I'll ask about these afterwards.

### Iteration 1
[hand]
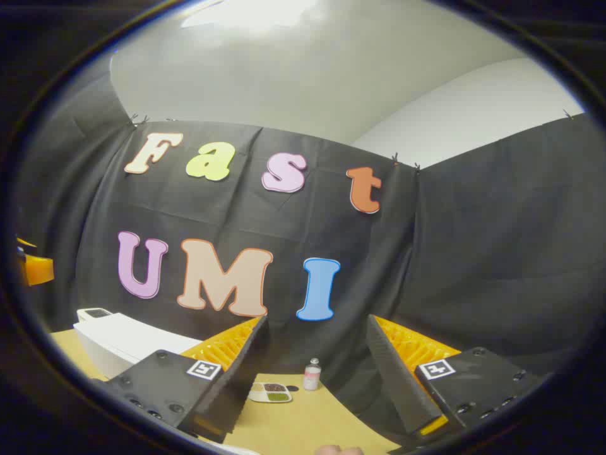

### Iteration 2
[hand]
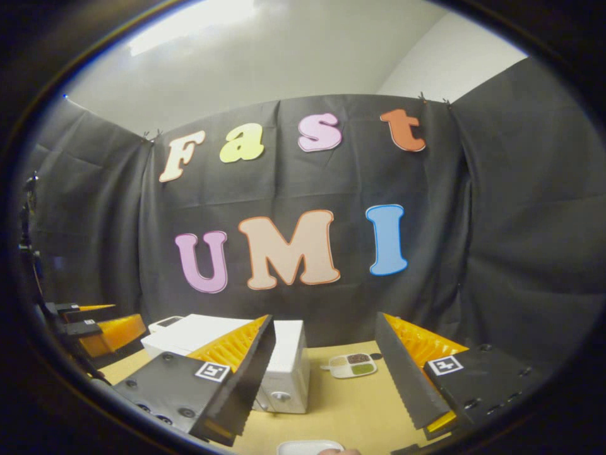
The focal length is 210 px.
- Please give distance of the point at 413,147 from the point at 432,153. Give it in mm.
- 109 mm
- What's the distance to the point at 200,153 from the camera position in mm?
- 875 mm
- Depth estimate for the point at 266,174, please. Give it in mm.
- 837 mm
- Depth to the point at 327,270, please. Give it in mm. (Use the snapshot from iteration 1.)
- 867 mm
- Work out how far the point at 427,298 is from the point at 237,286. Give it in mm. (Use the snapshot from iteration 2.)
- 881 mm
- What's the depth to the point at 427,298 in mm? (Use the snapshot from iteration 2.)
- 771 mm
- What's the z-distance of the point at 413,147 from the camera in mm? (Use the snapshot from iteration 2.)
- 781 mm
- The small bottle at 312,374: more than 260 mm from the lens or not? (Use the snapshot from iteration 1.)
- yep
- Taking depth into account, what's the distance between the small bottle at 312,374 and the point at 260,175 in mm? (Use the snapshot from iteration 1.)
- 989 mm
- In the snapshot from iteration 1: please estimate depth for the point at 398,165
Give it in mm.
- 1084 mm
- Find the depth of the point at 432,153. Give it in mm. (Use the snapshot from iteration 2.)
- 775 mm
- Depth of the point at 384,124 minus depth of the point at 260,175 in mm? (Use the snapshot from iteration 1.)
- 951 mm
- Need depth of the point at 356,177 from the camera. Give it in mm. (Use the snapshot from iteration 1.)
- 1011 mm
